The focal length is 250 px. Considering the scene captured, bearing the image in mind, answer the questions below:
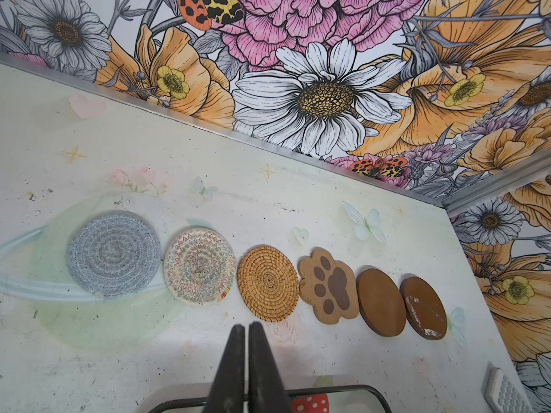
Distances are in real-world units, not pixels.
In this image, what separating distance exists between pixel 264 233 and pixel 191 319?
0.176 metres

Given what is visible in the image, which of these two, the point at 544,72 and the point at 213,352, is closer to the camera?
the point at 213,352

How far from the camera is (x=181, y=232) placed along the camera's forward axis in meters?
0.368

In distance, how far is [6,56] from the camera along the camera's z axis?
36.1cm

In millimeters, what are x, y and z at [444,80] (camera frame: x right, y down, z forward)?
(301, -215, 483)

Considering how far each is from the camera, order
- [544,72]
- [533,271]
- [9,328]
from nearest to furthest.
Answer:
1. [9,328]
2. [544,72]
3. [533,271]

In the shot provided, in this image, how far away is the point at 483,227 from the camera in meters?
0.774

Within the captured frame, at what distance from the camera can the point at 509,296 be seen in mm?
702

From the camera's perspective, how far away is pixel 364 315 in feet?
1.518

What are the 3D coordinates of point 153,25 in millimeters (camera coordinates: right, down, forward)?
(-189, -262, 359)

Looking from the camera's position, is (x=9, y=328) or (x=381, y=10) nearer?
(x=9, y=328)

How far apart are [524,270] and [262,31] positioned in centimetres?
79.4

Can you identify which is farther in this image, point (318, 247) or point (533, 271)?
point (533, 271)

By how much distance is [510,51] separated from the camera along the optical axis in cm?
45.0

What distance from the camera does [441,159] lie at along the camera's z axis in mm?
676

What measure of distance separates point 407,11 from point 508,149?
473 millimetres

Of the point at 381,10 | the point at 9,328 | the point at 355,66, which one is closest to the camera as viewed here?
the point at 9,328

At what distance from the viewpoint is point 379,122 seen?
0.554m

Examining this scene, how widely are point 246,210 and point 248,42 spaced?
0.849ft

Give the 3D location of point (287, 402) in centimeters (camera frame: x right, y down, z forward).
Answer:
(0.2, 4.5, 6.4)

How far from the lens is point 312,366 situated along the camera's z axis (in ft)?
1.252

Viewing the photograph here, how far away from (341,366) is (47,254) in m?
0.428

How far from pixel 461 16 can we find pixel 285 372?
548 mm
